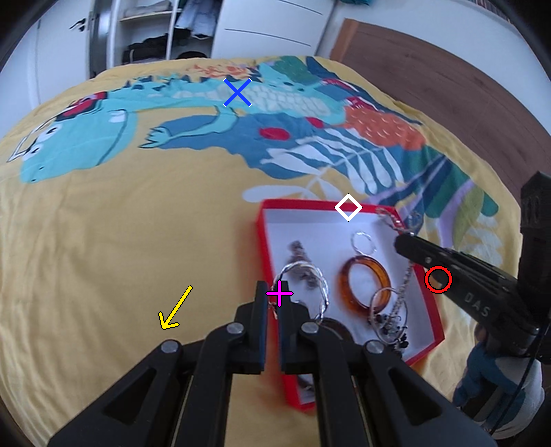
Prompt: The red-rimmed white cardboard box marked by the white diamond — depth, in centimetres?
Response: 25.5cm

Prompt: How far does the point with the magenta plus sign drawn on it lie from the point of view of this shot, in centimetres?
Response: 10.6cm

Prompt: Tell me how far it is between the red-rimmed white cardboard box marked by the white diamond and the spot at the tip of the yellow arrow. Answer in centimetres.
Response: 24.6cm

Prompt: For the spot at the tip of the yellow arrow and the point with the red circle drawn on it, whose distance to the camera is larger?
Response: The spot at the tip of the yellow arrow

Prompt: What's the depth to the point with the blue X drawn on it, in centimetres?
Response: 47.8cm

